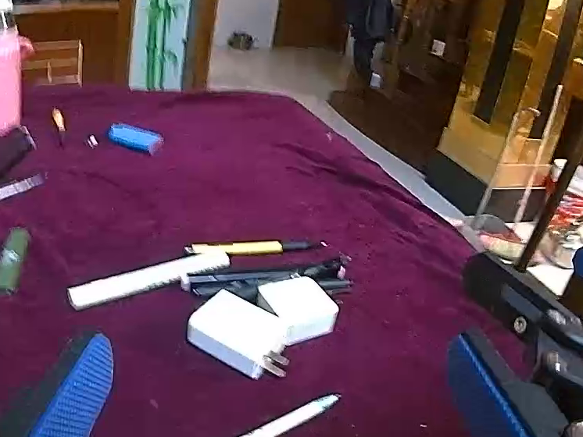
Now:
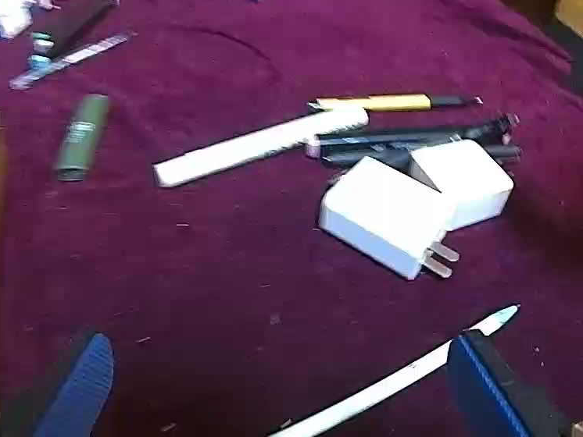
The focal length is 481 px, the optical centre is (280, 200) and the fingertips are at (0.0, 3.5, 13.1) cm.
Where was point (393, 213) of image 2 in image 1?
[241, 331]
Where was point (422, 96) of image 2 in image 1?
[275, 242]
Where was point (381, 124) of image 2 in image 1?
[240, 265]
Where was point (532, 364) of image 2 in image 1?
[349, 435]
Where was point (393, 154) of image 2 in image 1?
[245, 288]
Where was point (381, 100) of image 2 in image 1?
[241, 245]
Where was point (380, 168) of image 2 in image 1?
[232, 298]
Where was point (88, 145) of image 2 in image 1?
[14, 270]
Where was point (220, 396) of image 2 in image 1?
out of view
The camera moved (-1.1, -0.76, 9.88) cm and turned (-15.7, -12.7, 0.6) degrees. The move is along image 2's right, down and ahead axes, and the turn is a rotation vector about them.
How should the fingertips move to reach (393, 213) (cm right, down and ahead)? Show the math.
In image 1: (241, 331)
Lens distortion: too large to triangulate
Depth by eye ≈ 23.5 cm
Right of the camera = (x - centre x) × depth / focal length = (393 - 280) × 23.5 / 481 = 5.5 cm
Down from the camera = (y - centre y) × depth / focal length = (213 - 200) × 23.5 / 481 = 0.6 cm
From the fingertips = (right, down, depth) - fingertips = (5.5, 0.6, 23.5) - (0.0, 3.5, 13.1) = (5.5, -2.9, 10.4) cm
Would the fingertips close on that exact spot? no
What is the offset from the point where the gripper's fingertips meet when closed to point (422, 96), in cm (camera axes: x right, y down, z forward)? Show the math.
In image 1: (275, 242)
Lens distortion: too large to triangulate
Depth by eye ≈ 34.7 cm
Right of the camera ≈ 10.7 cm
Down from the camera ≈ -7.9 cm
From the fingertips = (right, down, depth) - fingertips = (10.7, -7.9, 34.7) - (0.0, 3.5, 13.1) = (10.7, -11.4, 21.6) cm
Would the fingertips close on that exact spot? no
